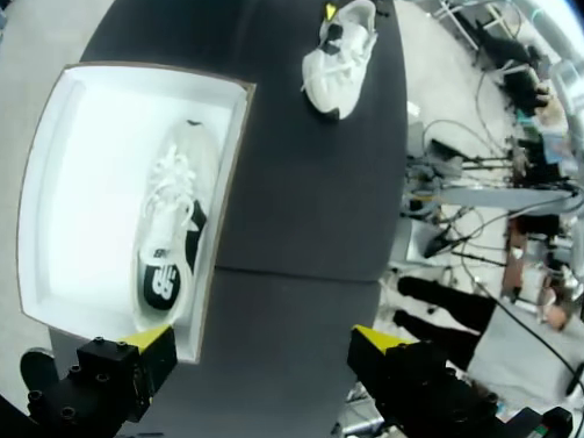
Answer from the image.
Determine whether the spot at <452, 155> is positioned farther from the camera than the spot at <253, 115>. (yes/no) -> yes
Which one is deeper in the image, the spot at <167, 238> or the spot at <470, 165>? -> spot at <470, 165>
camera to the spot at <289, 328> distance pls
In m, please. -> 0.424
